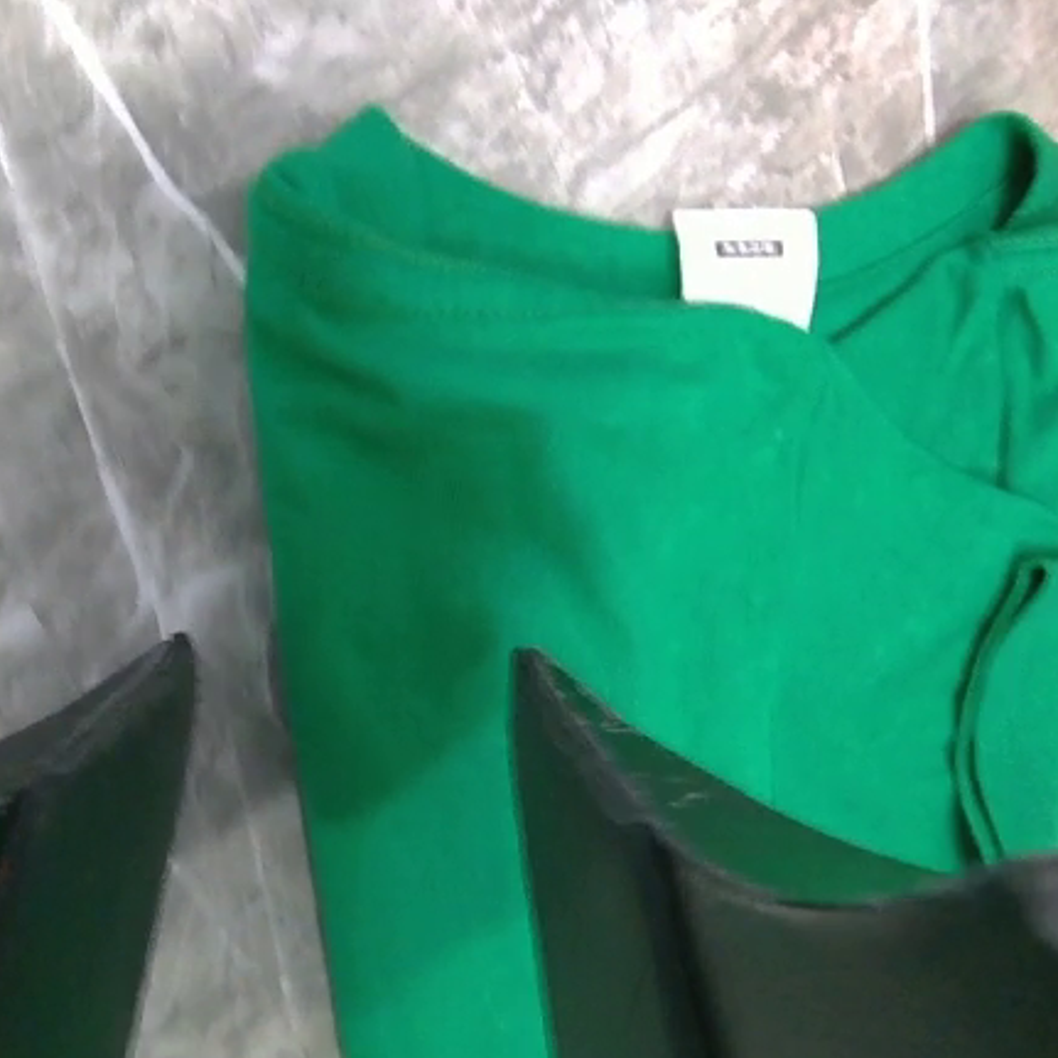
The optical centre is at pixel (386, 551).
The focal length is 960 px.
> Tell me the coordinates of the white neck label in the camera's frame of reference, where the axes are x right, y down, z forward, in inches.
2.8, -2.2, 7.2
